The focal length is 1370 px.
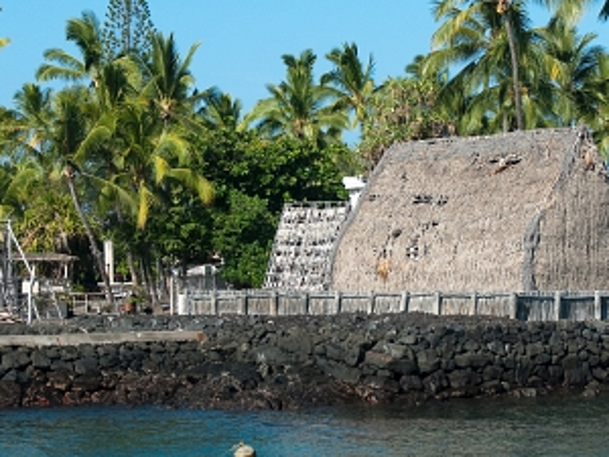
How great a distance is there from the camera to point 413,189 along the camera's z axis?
3473cm

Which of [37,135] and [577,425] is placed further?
[37,135]

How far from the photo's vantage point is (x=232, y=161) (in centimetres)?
4741

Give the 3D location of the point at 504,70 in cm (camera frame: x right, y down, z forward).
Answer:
(681, -541, 4622)

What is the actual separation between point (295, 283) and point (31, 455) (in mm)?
18402

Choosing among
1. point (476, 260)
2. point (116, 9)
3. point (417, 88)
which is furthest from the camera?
point (116, 9)

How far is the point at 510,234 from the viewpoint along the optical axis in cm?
3125

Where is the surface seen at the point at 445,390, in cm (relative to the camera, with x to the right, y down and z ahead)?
(258, 297, 2486)

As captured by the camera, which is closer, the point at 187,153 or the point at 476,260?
the point at 476,260

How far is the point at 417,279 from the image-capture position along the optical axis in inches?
1299

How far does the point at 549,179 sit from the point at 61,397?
13115 mm

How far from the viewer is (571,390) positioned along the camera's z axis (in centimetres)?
2617

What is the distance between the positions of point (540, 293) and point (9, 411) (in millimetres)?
10714

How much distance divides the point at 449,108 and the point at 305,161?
18.8 ft

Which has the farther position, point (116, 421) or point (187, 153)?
point (187, 153)

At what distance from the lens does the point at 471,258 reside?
105 ft

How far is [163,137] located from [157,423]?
22780mm

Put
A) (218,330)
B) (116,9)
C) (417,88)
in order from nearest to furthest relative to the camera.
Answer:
(218,330), (417,88), (116,9)

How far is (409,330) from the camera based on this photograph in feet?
82.5

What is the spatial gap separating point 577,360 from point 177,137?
20534mm

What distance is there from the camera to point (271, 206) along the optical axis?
47.8 metres

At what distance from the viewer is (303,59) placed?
61.0 meters

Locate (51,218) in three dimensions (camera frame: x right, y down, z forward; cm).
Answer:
(-1075, -43, 5936)
